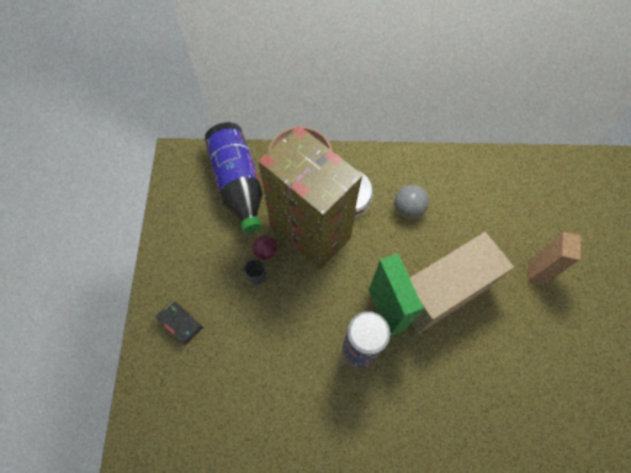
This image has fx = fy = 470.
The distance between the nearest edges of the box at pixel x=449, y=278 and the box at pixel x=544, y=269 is 61 millimetres.
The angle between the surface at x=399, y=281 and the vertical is 90°.
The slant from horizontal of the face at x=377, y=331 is 0°.
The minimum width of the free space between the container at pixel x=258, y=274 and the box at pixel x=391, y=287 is 164 millimetres.
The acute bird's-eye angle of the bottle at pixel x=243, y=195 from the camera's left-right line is 71°.
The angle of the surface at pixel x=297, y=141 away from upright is 90°.
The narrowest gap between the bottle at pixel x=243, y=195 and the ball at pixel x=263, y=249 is 12 millimetres.
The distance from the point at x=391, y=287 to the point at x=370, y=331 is 66 millimetres.
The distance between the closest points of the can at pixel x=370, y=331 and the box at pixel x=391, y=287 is 24 millimetres.
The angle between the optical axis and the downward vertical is 23°.
